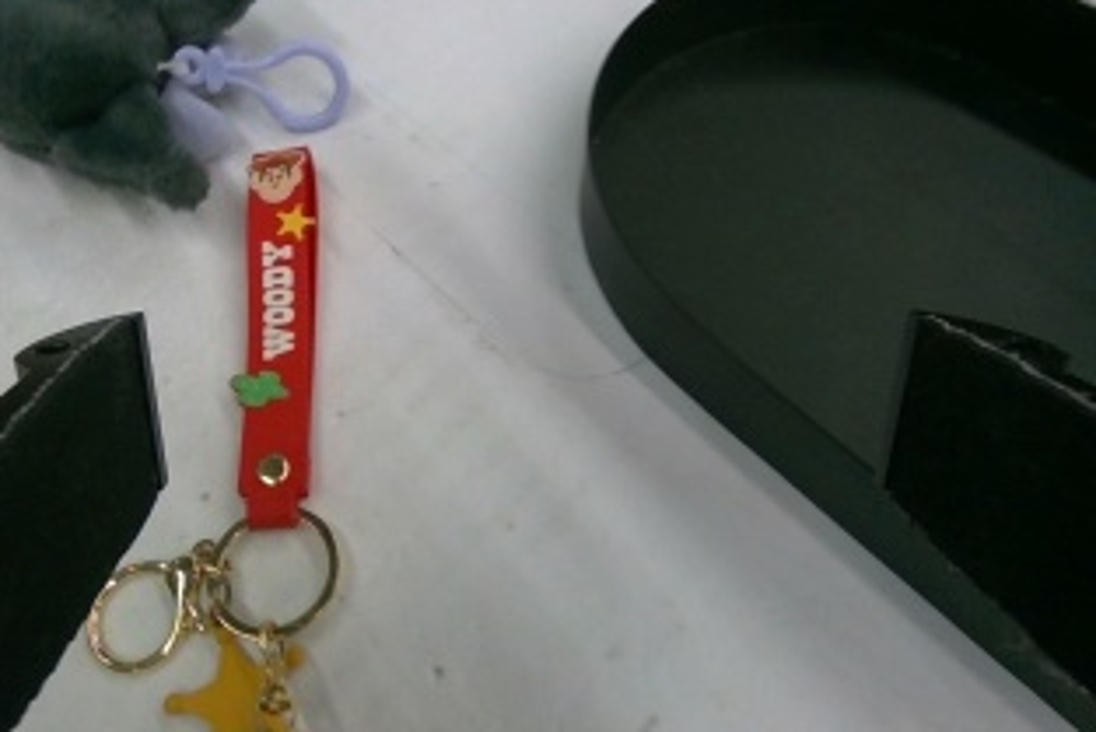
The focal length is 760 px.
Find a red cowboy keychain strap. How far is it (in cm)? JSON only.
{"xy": [274, 387], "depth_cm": 19.1}
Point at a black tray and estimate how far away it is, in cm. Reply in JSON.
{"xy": [884, 183], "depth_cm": 21.8}
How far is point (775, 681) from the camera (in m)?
0.158
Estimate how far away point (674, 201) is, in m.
0.219
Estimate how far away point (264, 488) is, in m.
0.179
